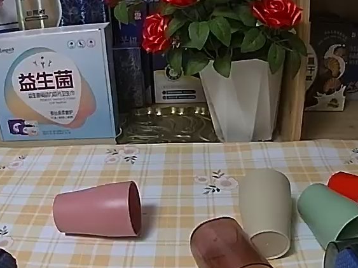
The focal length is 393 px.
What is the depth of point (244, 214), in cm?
47.3
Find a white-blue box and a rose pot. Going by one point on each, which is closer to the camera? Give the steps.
White-blue box: at (48, 84), depth ≈ 78.1 cm
Rose pot: at (240, 101), depth ≈ 70.9 cm
Compare the depths: 70.9 < 78.1
Closer: rose pot
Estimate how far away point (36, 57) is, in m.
0.757
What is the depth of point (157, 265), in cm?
45.6
